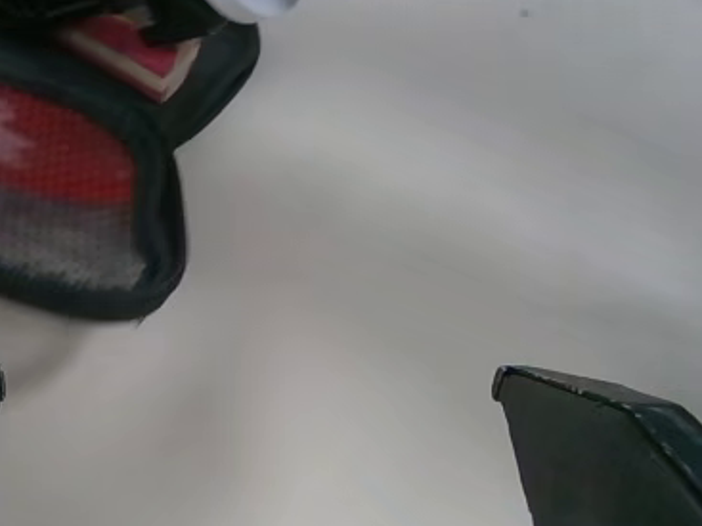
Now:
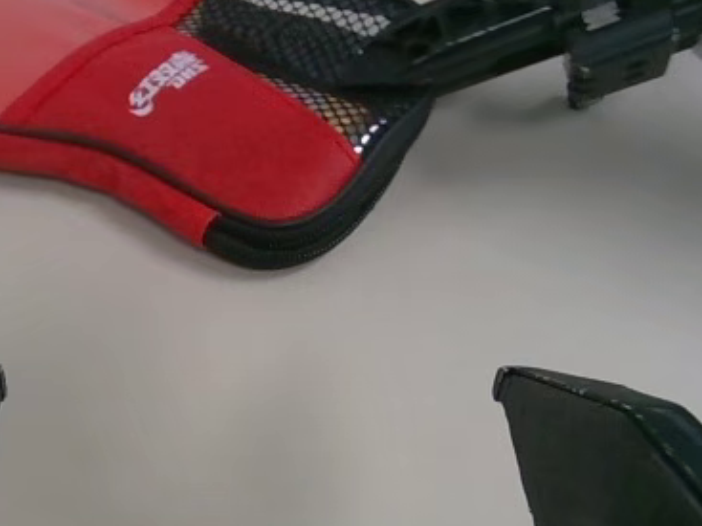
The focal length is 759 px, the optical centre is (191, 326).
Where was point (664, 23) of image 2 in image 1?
moved
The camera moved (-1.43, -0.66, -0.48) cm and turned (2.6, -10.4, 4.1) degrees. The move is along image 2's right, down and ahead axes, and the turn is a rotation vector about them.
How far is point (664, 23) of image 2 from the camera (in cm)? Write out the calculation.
Match in image 1: it moved, so can't triangulate
Depth ≈ 21.9 cm
